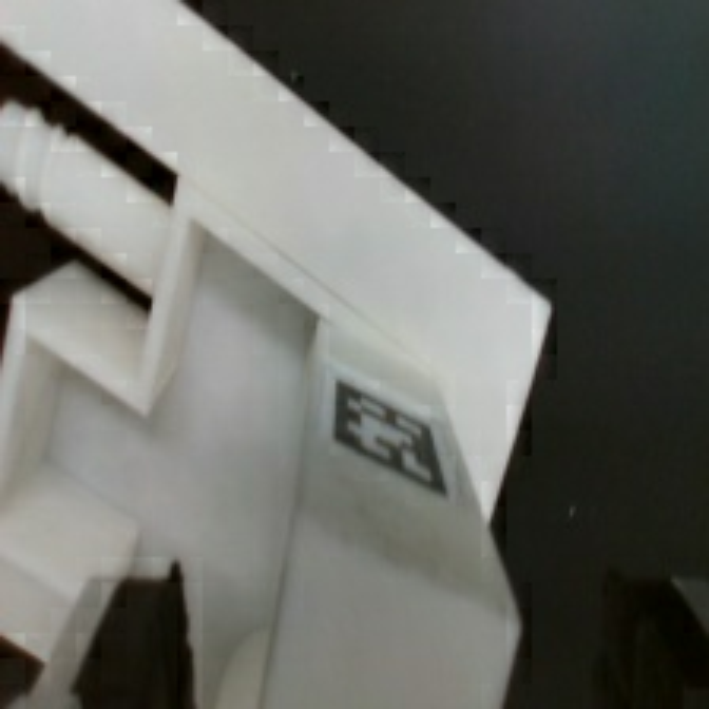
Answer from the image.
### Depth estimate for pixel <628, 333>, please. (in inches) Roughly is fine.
6 in

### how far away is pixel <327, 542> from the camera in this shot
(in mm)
62 mm

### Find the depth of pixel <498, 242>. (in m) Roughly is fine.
0.15 m

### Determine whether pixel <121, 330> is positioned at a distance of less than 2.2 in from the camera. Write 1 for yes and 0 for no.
0

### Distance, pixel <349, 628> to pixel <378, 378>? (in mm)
48 mm

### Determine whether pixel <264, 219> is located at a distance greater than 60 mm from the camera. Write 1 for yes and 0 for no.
1

